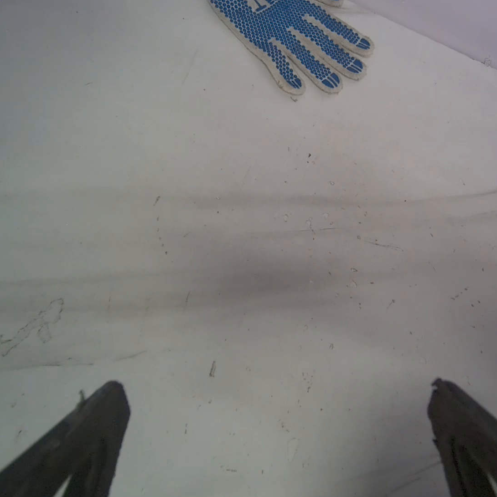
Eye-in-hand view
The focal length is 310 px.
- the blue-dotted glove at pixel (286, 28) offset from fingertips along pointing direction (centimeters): 30.9
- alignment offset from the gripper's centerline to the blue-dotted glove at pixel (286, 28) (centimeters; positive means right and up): 0.2, 11.4
